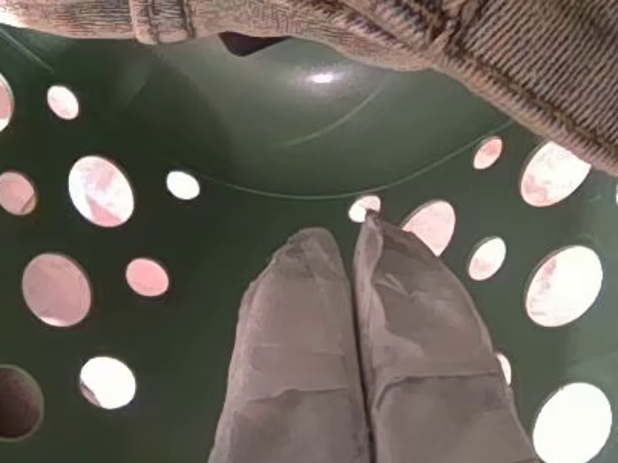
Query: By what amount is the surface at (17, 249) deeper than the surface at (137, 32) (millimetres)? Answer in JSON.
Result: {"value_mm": 46}
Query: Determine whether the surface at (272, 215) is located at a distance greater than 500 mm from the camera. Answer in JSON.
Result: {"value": false}
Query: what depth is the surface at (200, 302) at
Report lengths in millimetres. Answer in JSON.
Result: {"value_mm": 250}
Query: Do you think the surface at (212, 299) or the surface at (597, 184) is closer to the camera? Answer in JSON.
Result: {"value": "surface at (597, 184)"}
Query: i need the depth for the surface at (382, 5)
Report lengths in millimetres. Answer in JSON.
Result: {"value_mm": 110}
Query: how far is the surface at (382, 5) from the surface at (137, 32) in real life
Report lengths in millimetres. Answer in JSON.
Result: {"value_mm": 79}
